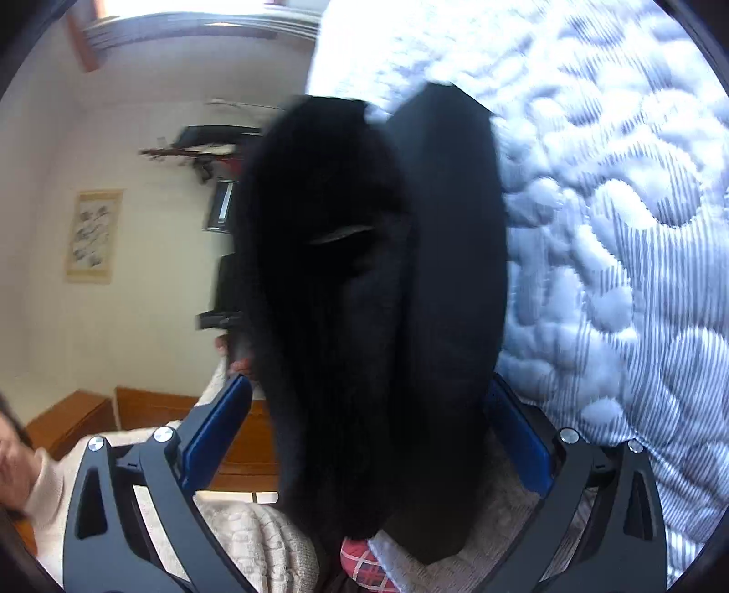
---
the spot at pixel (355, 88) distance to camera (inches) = 16.0
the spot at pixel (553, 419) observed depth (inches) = 3.9
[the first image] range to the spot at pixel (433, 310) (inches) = 4.0
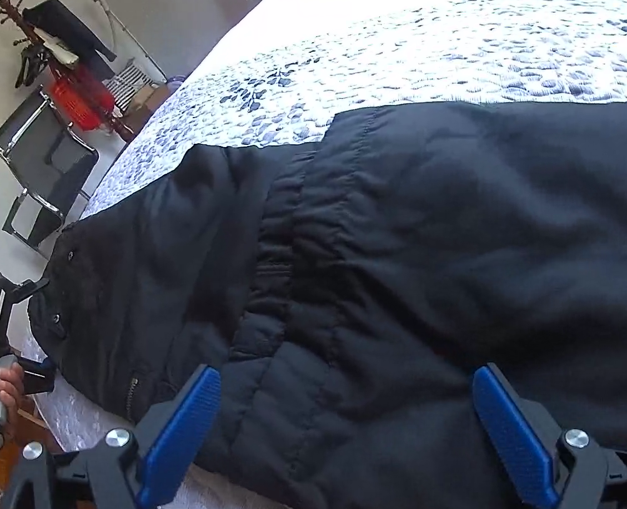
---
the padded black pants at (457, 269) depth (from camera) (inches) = 4.9
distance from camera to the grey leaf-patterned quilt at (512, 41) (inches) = 11.2
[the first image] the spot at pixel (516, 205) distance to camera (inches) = 4.6
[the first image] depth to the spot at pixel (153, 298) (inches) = 87.6
